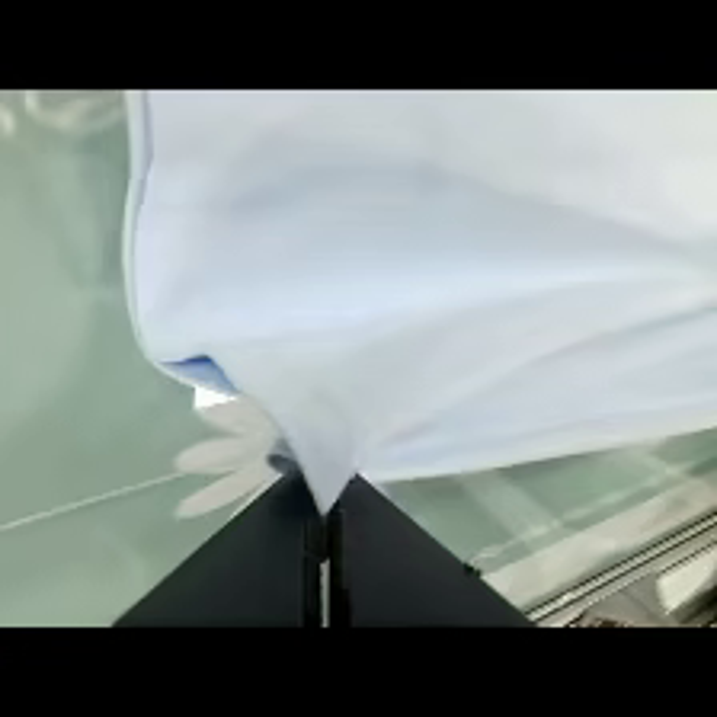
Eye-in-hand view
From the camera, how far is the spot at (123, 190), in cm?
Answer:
19.3 centimetres
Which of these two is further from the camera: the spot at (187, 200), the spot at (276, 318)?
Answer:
The spot at (276, 318)
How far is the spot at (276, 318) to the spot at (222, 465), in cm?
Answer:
6.1 centimetres
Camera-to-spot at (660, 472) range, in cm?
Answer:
48.6 centimetres
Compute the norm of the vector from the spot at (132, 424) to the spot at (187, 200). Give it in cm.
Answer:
7.3 centimetres
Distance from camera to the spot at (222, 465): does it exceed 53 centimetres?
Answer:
No
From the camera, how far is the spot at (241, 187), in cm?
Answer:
21.0 centimetres
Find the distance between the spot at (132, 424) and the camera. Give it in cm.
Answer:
23.5 centimetres
